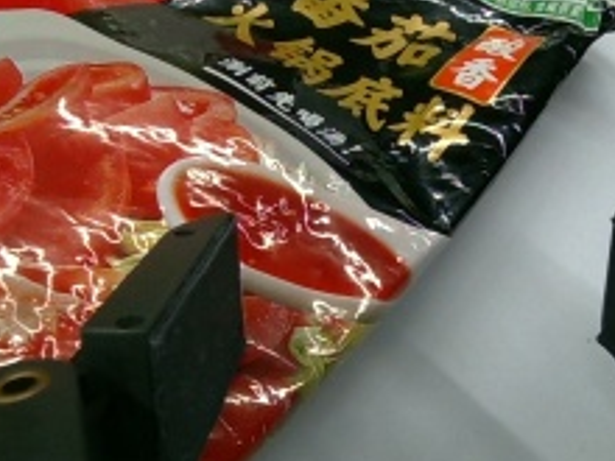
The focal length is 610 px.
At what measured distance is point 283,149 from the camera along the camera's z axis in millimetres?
127

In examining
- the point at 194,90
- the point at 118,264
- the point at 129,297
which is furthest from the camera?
the point at 194,90

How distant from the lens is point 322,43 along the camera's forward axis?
16.1cm

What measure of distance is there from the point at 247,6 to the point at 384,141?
58 millimetres

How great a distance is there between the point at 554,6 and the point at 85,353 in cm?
14.7

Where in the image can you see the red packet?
(65, 155)

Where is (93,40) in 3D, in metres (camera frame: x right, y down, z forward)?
(-0.047, -0.042, 0.139)

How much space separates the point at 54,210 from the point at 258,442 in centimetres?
5.4

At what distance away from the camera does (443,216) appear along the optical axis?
12.6 cm

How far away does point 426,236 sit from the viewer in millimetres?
123

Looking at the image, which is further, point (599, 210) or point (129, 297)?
point (599, 210)

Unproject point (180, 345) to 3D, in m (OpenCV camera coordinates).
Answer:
(-0.014, 0.012, 0.068)

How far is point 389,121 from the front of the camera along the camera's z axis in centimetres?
14.3

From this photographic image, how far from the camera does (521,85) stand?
0.14 meters

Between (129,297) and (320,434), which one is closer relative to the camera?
(129,297)

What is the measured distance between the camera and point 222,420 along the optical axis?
0.325 ft

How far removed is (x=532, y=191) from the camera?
15.9 centimetres

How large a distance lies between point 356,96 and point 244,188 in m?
0.04
